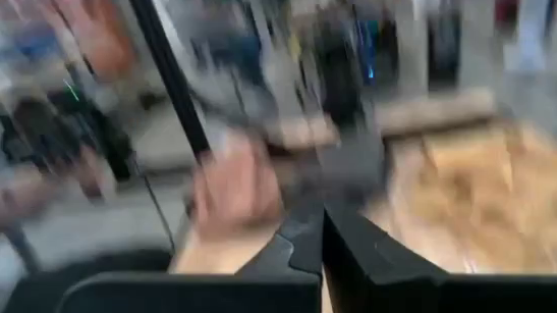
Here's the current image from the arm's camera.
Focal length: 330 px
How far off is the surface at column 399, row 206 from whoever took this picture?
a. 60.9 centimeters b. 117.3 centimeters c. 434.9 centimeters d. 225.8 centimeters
a
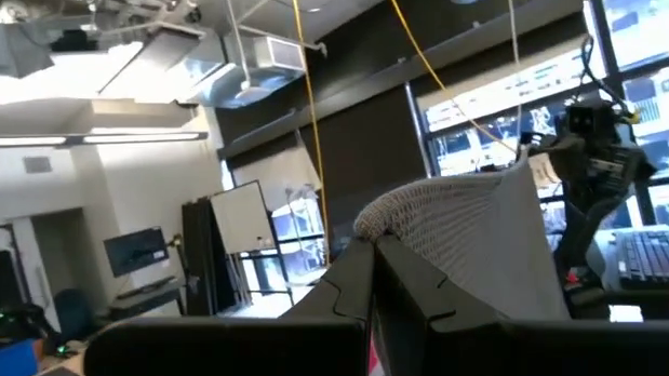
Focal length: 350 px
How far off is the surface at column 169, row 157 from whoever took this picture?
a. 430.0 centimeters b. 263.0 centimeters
a
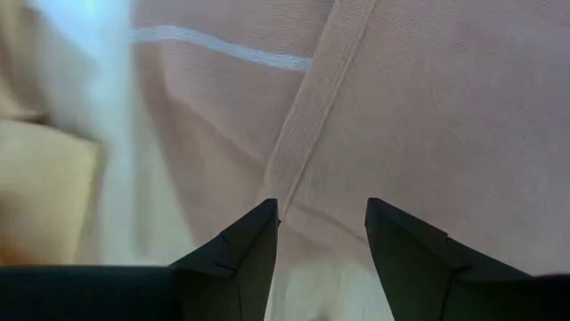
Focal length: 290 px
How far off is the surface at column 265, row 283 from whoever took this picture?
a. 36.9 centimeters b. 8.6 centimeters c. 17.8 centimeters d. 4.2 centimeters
b
